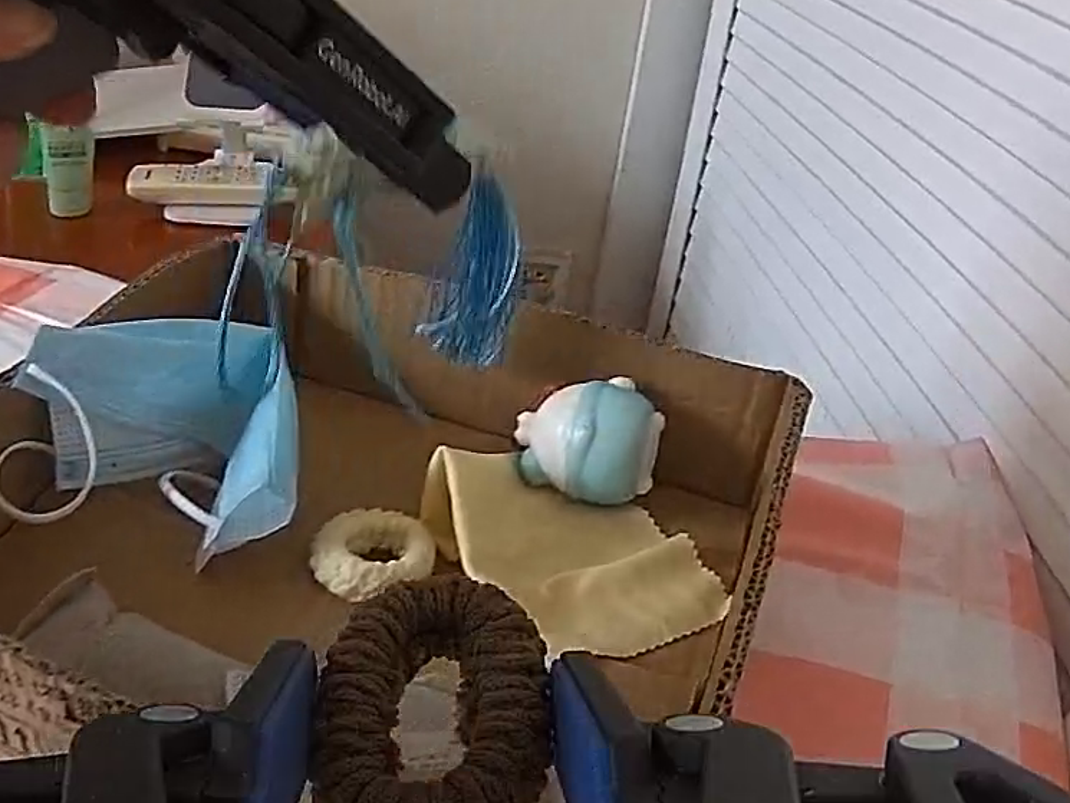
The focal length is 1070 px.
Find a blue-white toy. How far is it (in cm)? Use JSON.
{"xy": [591, 438], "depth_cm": 38.7}
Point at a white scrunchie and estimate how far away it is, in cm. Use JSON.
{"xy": [375, 553], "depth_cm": 37.1}
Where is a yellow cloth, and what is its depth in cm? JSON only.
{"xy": [559, 553], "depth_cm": 37.9}
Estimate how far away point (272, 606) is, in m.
0.34
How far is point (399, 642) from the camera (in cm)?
15.2
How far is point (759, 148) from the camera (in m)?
0.84
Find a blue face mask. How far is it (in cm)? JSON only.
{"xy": [171, 402], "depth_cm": 37.4}
